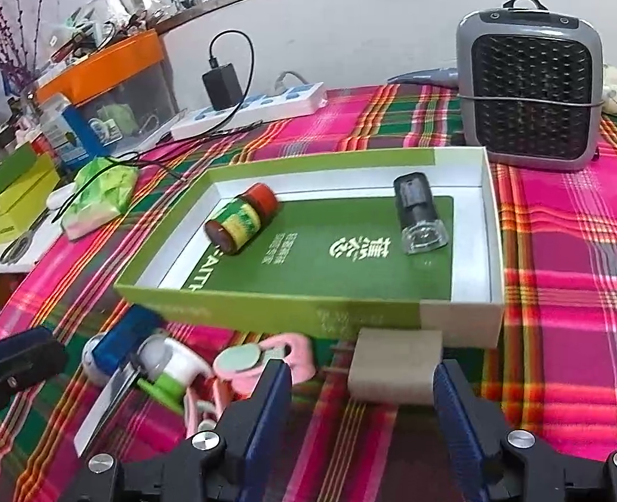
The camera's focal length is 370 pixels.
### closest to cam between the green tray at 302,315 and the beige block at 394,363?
the beige block

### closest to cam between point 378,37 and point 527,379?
point 527,379

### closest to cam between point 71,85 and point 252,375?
point 252,375

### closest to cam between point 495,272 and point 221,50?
point 495,272

